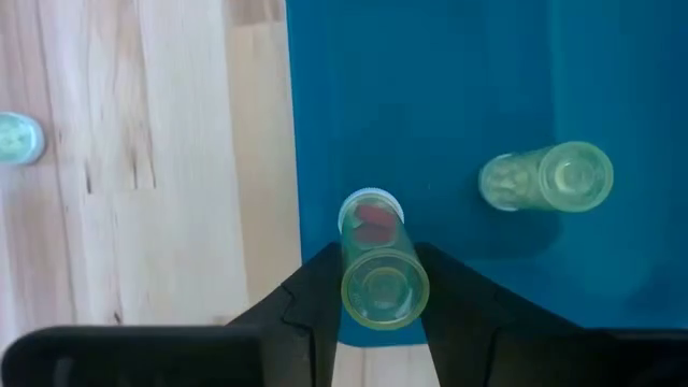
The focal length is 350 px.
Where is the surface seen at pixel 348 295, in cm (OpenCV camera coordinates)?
(0.1, 2.5, 8.6)

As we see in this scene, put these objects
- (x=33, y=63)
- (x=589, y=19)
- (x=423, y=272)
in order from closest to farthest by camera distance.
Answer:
(x=423, y=272) → (x=589, y=19) → (x=33, y=63)

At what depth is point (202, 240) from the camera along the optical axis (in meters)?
0.184

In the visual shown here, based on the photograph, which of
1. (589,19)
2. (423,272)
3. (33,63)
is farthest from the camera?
(33,63)

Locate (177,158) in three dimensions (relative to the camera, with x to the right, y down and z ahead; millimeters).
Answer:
(-89, -19, 183)

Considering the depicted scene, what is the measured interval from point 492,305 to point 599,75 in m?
0.160

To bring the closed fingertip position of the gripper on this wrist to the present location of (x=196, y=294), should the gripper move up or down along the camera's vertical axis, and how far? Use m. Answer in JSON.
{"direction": "down", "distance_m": 0.034}

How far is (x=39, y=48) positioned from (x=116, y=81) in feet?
0.153

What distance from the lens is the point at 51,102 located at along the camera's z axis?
18.6 centimetres

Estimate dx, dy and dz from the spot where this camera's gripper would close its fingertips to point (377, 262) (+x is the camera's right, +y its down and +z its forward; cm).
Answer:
(-0.3, -0.2, -2.4)

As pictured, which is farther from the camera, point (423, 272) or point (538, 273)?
point (538, 273)

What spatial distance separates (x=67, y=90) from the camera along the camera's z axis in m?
0.186

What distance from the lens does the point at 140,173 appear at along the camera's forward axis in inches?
7.27

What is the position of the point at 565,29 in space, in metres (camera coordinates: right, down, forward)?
(0.108, -0.081, 0.169)

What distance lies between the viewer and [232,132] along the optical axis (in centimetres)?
18.2

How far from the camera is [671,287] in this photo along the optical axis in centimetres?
16.9

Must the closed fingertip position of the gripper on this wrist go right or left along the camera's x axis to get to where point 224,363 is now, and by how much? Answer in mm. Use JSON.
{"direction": "left", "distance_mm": 23}

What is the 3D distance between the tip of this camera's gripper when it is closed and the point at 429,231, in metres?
0.073

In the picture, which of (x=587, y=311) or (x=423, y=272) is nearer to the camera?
(x=423, y=272)

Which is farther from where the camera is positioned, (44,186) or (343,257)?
(44,186)

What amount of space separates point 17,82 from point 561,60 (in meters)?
0.285

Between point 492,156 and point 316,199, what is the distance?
0.091 metres

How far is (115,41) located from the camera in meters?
0.184

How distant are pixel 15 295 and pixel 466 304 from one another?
0.786 feet

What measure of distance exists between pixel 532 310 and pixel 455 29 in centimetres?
15.1

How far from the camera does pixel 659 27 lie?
0.544ft

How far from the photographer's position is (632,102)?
167mm
